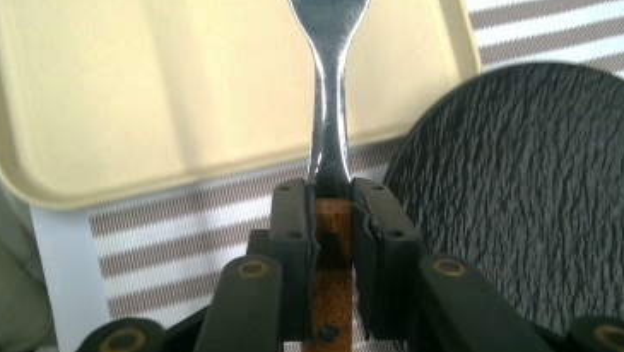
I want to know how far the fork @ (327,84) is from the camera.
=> approx. 0.093 m
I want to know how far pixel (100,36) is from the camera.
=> approx. 0.205 m
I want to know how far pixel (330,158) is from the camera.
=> approx. 0.096 m
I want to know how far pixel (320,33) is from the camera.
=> approx. 0.092 m
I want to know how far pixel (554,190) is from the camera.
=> approx. 0.223 m
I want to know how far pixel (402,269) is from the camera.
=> approx. 0.075 m
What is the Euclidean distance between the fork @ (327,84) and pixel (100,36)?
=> approx. 0.176 m
